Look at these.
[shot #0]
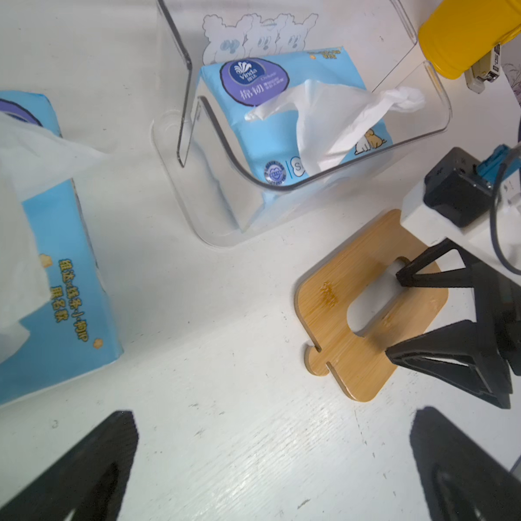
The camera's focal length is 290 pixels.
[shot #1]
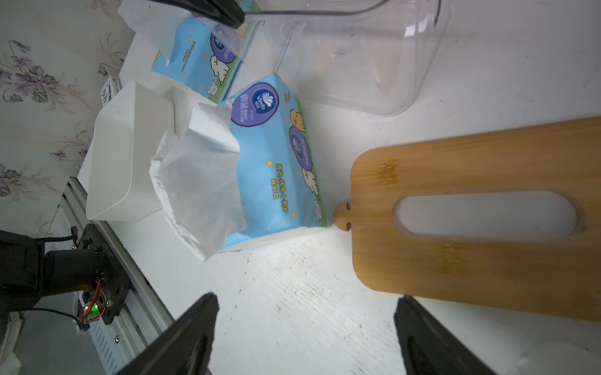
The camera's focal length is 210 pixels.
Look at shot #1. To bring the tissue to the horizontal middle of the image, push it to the right.
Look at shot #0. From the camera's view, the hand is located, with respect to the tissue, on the left.
